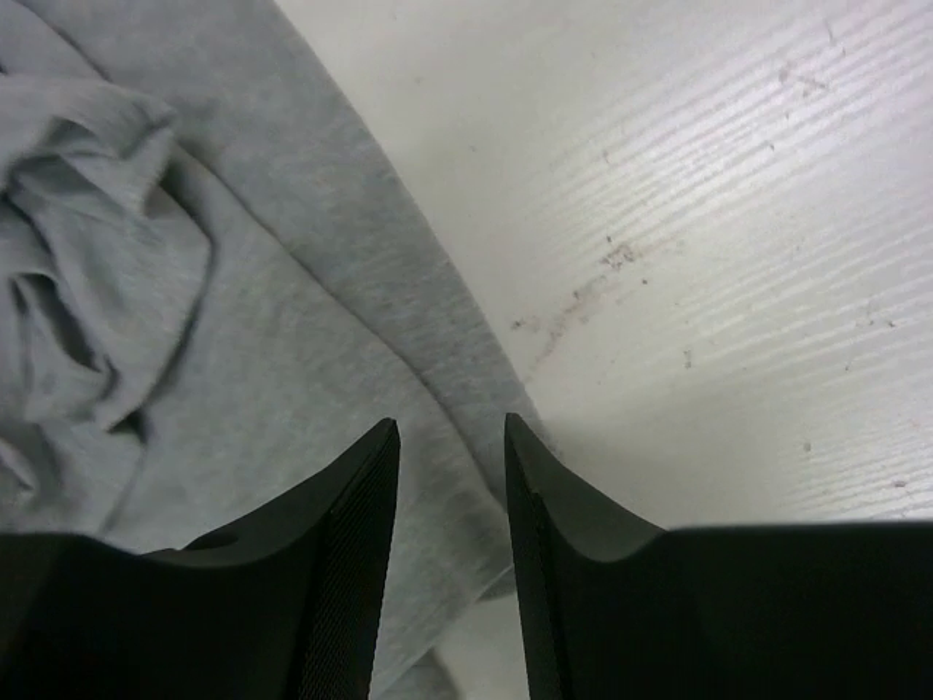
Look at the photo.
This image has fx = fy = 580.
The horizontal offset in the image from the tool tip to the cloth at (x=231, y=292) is 81 mm left.
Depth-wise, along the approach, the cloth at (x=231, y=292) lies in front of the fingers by 71 mm.
